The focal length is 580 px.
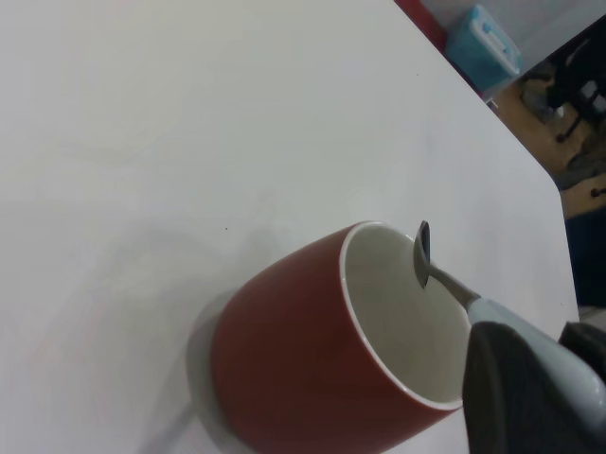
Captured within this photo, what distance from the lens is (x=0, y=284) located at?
217 millimetres

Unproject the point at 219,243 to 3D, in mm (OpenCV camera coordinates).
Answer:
(-47, 5, 300)

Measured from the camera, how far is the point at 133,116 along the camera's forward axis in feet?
0.999

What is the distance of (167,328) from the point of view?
0.834 ft

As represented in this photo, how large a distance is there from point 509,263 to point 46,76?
0.407 meters

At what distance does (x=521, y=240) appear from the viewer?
573 millimetres

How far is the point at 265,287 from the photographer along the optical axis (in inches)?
9.24

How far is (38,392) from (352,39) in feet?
1.404

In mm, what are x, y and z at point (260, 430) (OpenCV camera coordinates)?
(-19, 79, 234)

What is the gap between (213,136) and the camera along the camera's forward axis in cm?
33.9

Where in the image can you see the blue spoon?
(446, 278)

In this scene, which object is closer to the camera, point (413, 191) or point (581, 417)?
point (581, 417)

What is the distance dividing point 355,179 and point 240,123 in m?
0.100

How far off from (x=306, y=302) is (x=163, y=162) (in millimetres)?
133

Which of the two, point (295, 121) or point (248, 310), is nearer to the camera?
point (248, 310)

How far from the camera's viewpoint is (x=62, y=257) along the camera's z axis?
23.8 cm

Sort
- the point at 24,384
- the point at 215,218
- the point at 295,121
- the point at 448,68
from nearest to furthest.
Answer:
1. the point at 24,384
2. the point at 215,218
3. the point at 295,121
4. the point at 448,68

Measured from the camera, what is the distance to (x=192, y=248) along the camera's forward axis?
0.286 meters

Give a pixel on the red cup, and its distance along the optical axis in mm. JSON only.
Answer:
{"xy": [303, 369], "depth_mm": 210}
